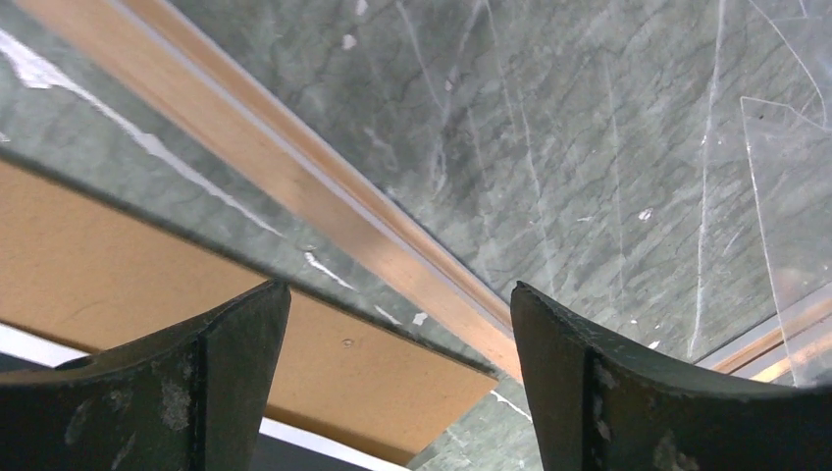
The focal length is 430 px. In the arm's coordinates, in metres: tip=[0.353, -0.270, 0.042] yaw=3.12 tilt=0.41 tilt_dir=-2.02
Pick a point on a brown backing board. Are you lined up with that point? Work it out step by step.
Brown backing board: pixel (105, 279)
Where the gripper would land: (387, 246)
Error right in the picture ≈ -0.109 m
Error up in the picture ≈ -0.004 m
Picture right, in the arm's axes = (cos(yaw), sin(yaw)) = (cos(3.12), sin(3.12)) = (-1.000, 0.022)
Picture up, in the arm's axes = (-sin(yaw), cos(yaw)) = (-0.022, -1.000)
Move = error right * picture right + error up * picture up = -0.109 * (-1.000, 0.022) + (-0.004) * (-0.022, -1.000) = (0.109, 0.002) m
Goal = tip + move = (0.353, -0.270) + (0.109, 0.002) = (0.462, -0.268) m
Length of the move = sqrt(0.109^2 + 0.002^2) = 0.109 m
Lined up (within 0.02 m)? 0.109 >= 0.02, so no
